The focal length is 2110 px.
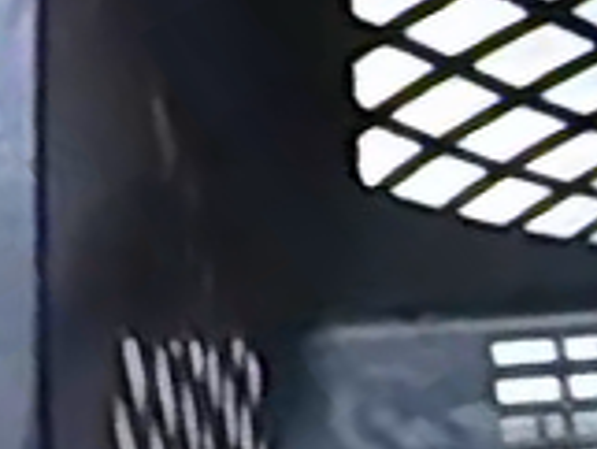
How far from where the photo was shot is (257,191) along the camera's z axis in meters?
0.704

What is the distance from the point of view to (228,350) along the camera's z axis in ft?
2.485

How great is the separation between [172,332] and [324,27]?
127 mm

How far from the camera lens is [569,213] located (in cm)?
78.9

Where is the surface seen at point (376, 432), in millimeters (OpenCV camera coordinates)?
(32, 86, 869)

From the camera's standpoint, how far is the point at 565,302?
0.872 meters

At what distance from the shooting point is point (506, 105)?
0.708 metres

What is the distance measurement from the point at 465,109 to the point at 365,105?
3.4 centimetres

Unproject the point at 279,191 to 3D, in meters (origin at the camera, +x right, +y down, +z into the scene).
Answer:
(-0.006, -0.011, 0.720)

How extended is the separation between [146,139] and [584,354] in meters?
0.334

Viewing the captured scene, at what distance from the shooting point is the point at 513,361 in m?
0.885

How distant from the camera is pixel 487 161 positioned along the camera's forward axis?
748 mm

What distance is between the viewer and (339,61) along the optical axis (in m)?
0.678

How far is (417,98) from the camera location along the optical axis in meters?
0.707

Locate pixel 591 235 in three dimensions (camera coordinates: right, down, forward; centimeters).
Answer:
(11.2, 0.4, 80.2)
